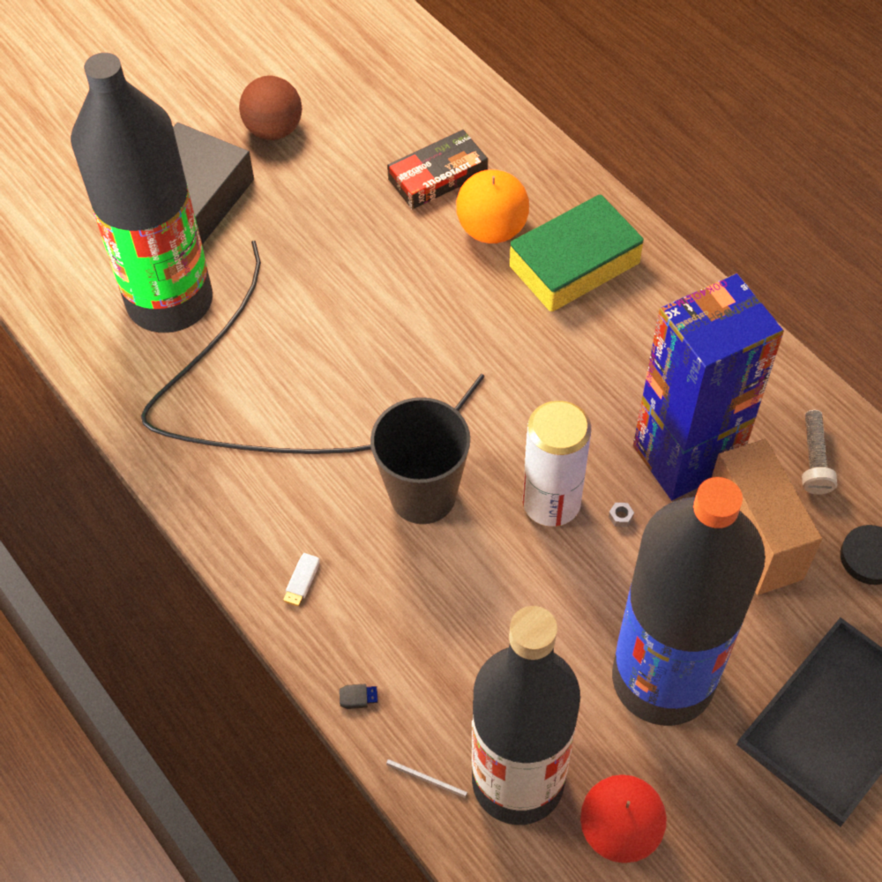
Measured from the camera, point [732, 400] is 1.20 m away.
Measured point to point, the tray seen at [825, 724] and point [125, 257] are 0.74 m apart.
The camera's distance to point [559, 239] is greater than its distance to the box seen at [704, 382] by 0.28 m.
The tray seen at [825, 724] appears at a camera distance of 1.19 m.
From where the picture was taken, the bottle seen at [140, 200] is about 1.25 m away.
